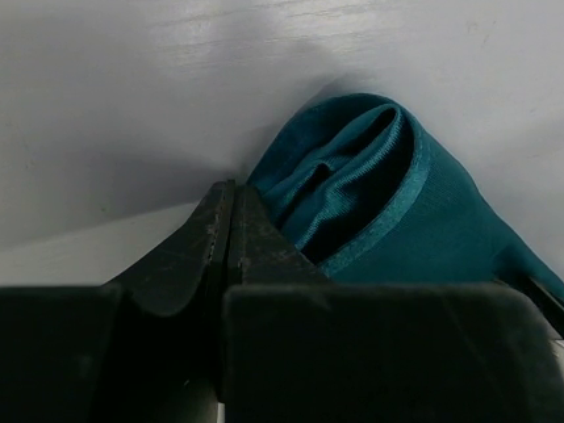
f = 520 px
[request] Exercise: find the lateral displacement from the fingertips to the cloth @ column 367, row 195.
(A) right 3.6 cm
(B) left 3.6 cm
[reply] (A) right 3.6 cm
